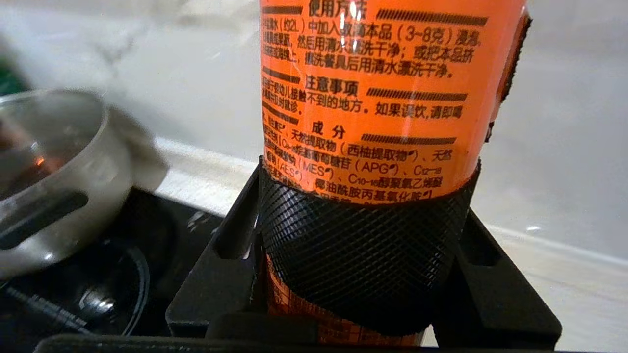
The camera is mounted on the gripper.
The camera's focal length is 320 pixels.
what is distance of the surface at [491, 212] to the camera 34.5 centimetres
At which pixel can you see an orange detergent bottle, and how far away, in cm? Don't guess: give "skip" if it isn't shown. [372, 97], 5.6 centimetres
